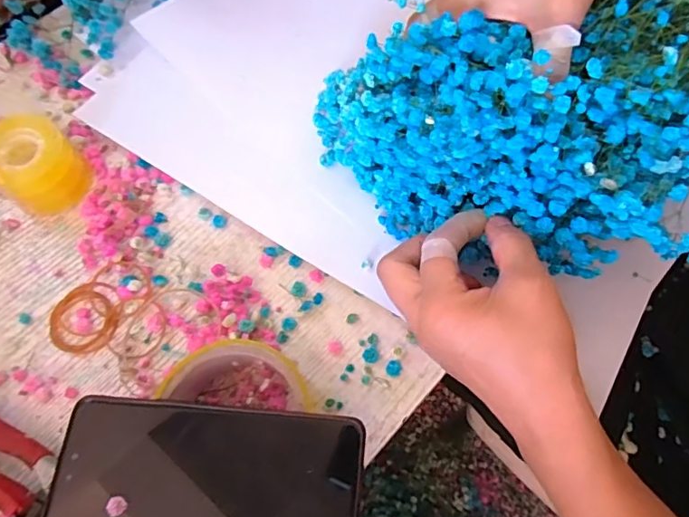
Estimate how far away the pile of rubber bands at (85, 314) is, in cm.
37.4
